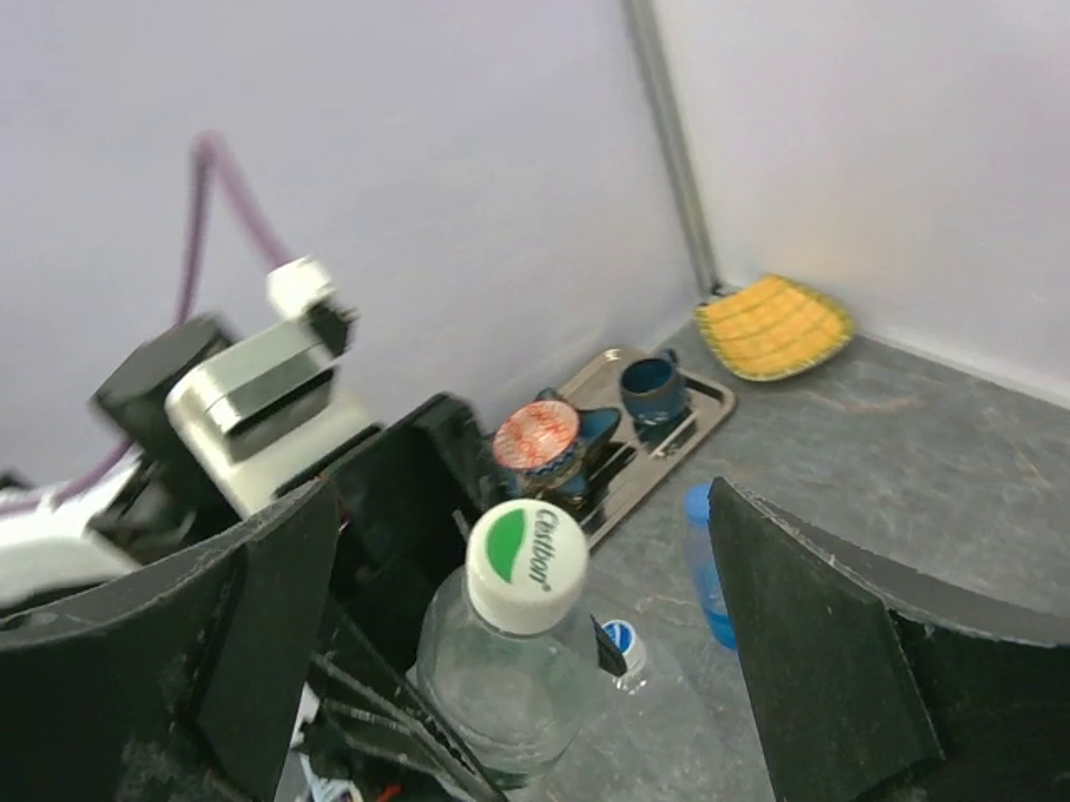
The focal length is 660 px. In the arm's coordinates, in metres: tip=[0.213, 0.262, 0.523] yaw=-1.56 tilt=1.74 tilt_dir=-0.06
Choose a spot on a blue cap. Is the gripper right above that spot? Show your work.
Blue cap: pixel (696, 500)
Where the gripper would land: (574, 576)
Offset right in the picture ≈ 0.018 m
Offset up in the picture ≈ 0.226 m
Picture right, in the arm's axes = (cos(yaw), sin(yaw)) = (cos(-1.56), sin(-1.56)) = (0.011, -1.000)
Picture up, in the arm's axes = (-sin(yaw), cos(yaw)) = (1.000, 0.011)
Move = offset right × picture right + offset up × picture up = 0.018 × (0.011, -1.000) + 0.226 × (1.000, 0.011) = (0.226, -0.016) m
New position = tip + move = (0.213, 0.262) + (0.226, -0.016) = (0.439, 0.246) m
Length of the move = √(0.226² + (-0.016)²) = 0.227 m
Lined up (within 0.02 m)? 0.227 ≥ 0.02, so no
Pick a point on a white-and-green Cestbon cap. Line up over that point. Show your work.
White-and-green Cestbon cap: pixel (525, 563)
Where the gripper would land: (574, 576)
Offset right in the picture ≈ -0.012 m
Offset up in the picture ≈ 0.003 m
Picture right, in the arm's axes = (cos(yaw), sin(yaw)) = (cos(-1.56), sin(-1.56)) = (0.011, -1.000)
Picture up, in the arm's axes = (-sin(yaw), cos(yaw)) = (1.000, 0.011)
Move = offset right × picture right + offset up × picture up = -0.012 × (0.011, -1.000) + 0.003 × (1.000, 0.011) = (0.003, 0.012) m
New position = tip + move = (0.213, 0.262) + (0.003, 0.012) = (0.216, 0.274) m
Length of the move = √(0.003² + 0.012²) = 0.012 m
Lined up before moving (within 0.02 m)? 0.012 < 0.02, so yes
